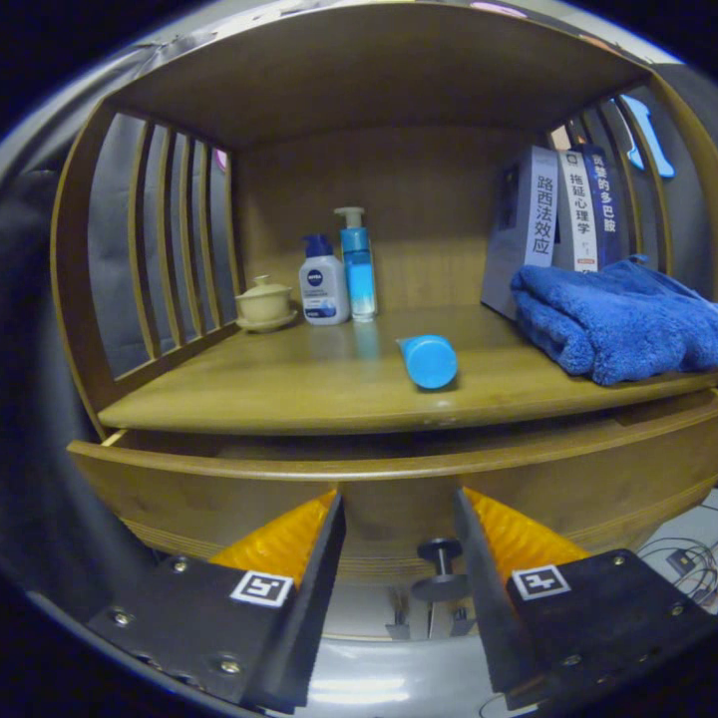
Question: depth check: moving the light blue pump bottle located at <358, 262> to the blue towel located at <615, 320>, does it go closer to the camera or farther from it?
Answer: closer

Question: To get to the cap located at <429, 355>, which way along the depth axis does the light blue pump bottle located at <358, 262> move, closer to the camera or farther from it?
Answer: closer

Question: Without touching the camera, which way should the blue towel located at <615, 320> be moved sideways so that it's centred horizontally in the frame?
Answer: left

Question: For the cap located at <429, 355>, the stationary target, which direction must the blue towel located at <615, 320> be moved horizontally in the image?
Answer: left

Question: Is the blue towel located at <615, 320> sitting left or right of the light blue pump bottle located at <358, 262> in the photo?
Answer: right

